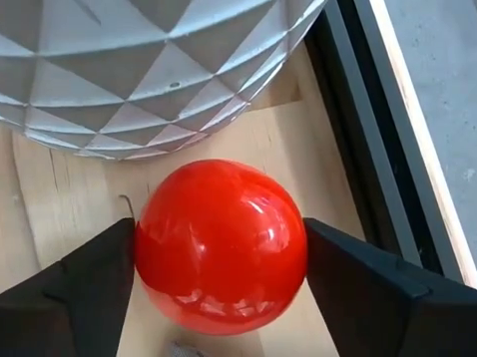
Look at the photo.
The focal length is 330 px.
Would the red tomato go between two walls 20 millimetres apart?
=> No.
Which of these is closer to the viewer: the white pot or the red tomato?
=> white pot
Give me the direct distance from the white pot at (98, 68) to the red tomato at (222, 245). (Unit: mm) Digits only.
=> 54
